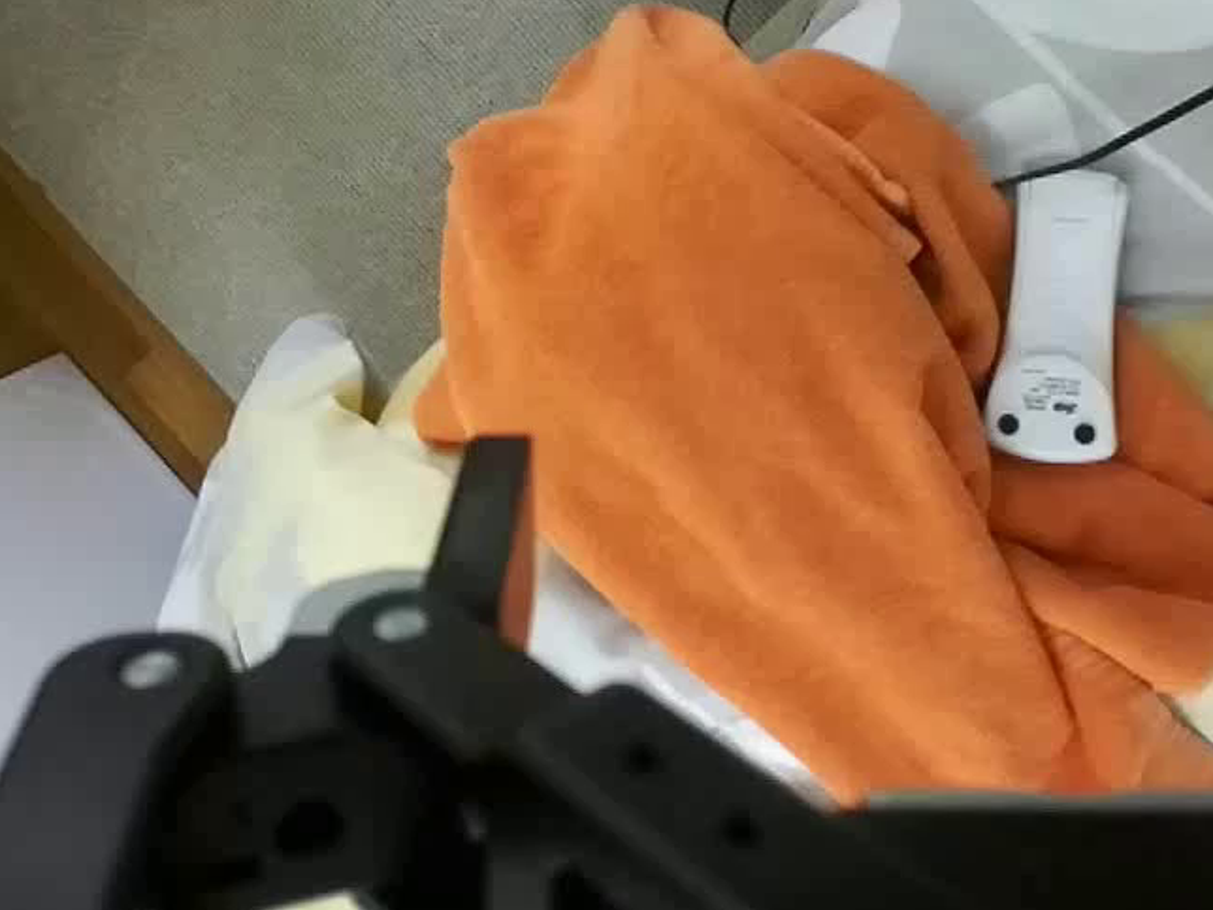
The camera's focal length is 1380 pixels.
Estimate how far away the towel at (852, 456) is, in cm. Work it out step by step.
Real span ~ 23.4 cm
Opposite edges: (674, 657), (1007, 282)
Span in pixels = sqrt((1007 - 674)**2 + (657 - 282)**2) = 502 px
Depth = focal length * real span / span in pixels = 1380 * 23.4 / 502 = 64.3 cm
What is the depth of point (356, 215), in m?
1.480
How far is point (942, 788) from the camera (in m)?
0.656
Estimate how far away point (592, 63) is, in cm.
82.7
